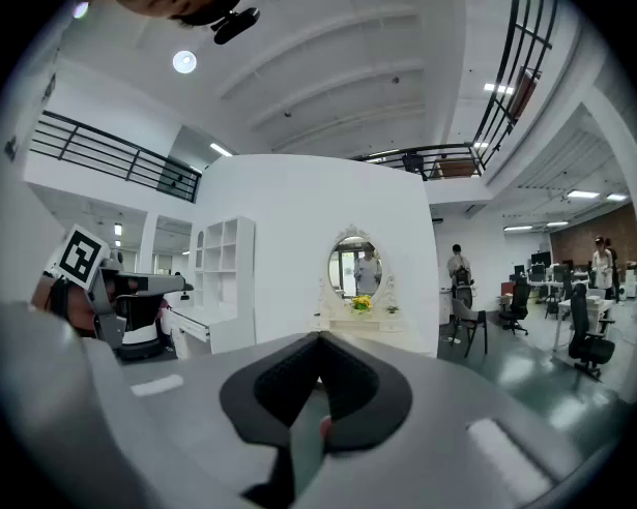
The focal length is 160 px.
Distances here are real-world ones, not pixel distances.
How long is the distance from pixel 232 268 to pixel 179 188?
9.693 feet

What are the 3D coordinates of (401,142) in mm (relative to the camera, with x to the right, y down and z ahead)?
(3145, -4269, 4760)

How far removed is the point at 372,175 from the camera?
1366 millimetres

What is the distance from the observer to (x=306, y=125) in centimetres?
425.1

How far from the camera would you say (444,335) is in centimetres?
227.8

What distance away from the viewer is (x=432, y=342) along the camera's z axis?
97.9cm

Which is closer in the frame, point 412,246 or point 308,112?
point 412,246

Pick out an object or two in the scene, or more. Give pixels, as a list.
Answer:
- oval mirror [354, 266]

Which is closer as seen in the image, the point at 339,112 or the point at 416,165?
the point at 416,165

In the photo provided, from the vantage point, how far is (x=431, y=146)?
2.481 m

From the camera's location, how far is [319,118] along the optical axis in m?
3.987

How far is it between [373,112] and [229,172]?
4488 millimetres

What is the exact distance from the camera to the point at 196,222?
2737 millimetres

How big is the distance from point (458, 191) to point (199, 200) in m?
5.327

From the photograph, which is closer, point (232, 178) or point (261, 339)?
point (261, 339)

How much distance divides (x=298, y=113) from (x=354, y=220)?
15.590 ft

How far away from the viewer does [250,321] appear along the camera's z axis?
1678 millimetres

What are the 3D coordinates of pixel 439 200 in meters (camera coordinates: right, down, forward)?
(2.307, -1.036, 2.448)
